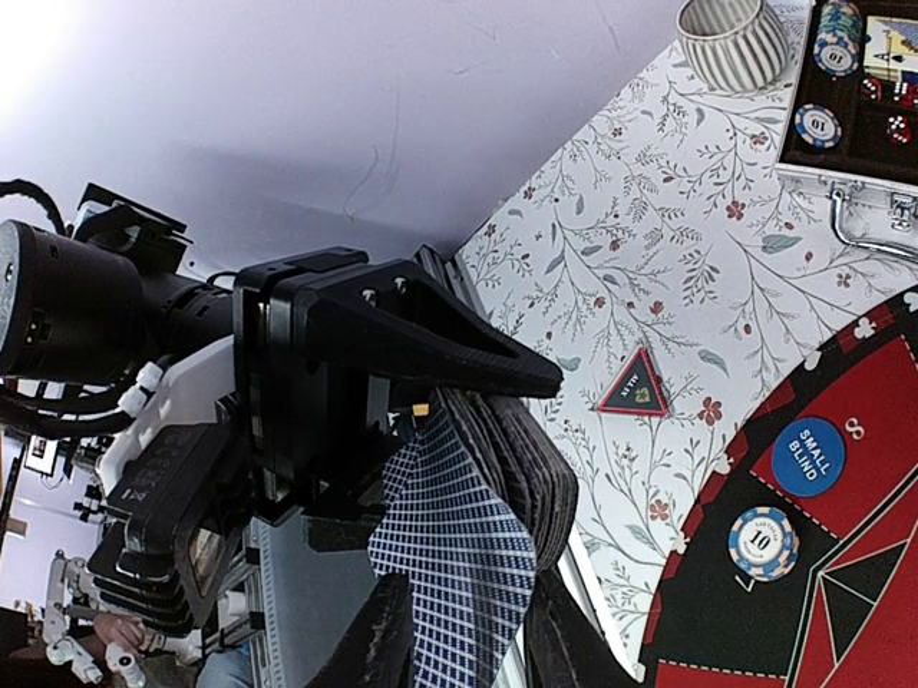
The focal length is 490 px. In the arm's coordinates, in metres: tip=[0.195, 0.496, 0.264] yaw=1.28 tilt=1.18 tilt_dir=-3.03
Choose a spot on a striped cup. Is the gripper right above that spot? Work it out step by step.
Striped cup: at (735, 42)
Where the gripper would land: (503, 591)
Gap right in the picture ~ 0.152 m
Gap up in the picture ~ 0.358 m
Picture right, in the arm's axes = (cos(yaw), sin(yaw)) = (cos(1.28), sin(1.28)) = (0.287, 0.958)
Picture up, in the arm's axes = (-sin(yaw), cos(yaw)) = (-0.958, 0.287)
Move = gap right * picture right + gap up * picture up = 0.152 * (0.287, 0.958) + 0.358 * (-0.958, 0.287) = (-0.299, 0.248) m
New position = tip + move = (0.195, 0.496) + (-0.299, 0.248) = (-0.104, 0.744) m
Length of the move = sqrt((-0.299)**2 + 0.248**2) = 0.388 m
Lined up (within 0.02 m)? 0.388 >= 0.02, so no
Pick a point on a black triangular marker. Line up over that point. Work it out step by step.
Black triangular marker: at (636, 394)
Where the gripper would land: (503, 591)
Gap right in the picture ~ -0.055 m (measured in the arm's xy plane; from this camera angle, the point appears right of the landing spot)
Gap up in the picture ~ 0.148 m
Picture right, in the arm's axes = (cos(yaw), sin(yaw)) = (cos(1.28), sin(1.28)) = (0.287, 0.958)
Picture up, in the arm's axes = (-sin(yaw), cos(yaw)) = (-0.958, 0.287)
Move = gap right * picture right + gap up * picture up = -0.055 * (0.287, 0.958) + 0.148 * (-0.958, 0.287) = (-0.158, -0.010) m
New position = tip + move = (0.195, 0.496) + (-0.158, -0.010) = (0.037, 0.486) m
Length of the move = sqrt((-0.158)**2 + (-0.010)**2) = 0.158 m
Lined up already (within 0.02 m)? 0.158 >= 0.02, so no
